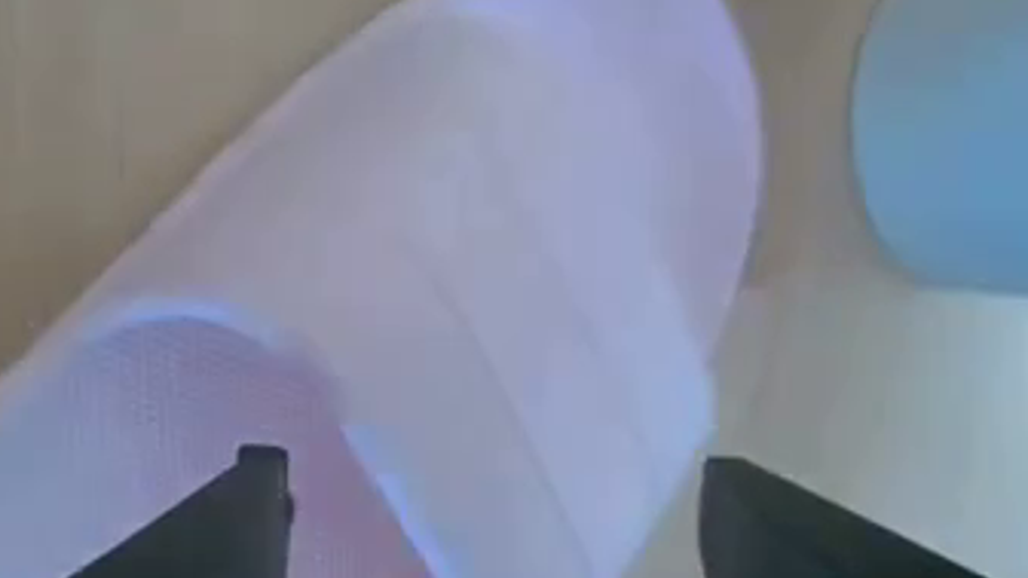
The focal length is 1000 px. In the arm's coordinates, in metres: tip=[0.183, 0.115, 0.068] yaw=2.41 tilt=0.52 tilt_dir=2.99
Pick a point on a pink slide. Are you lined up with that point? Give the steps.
Pink slide: at (414, 304)
Where the gripper would land: (422, 460)
Offset right in the image ≈ 0.005 m
Offset up in the image ≈ 0.020 m
Image right, in the arm's axes = (cos(yaw), sin(yaw)) = (cos(2.41), sin(2.41)) = (-0.744, 0.668)
Image up, in the arm's axes = (-sin(yaw), cos(yaw)) = (-0.668, -0.744)
Move = offset right × image right + offset up × image up = 0.005 × (-0.744, 0.668) + 0.020 × (-0.668, -0.744) = (-0.017, -0.012) m
Target = tip + move = (0.183, 0.115) + (-0.017, -0.012) = (0.166, 0.103) m
Length of the move = √((-0.017)² + (-0.012)²) = 0.021 m
Lined up (within 0.02 m)? 0.021 ≥ 0.02, so no
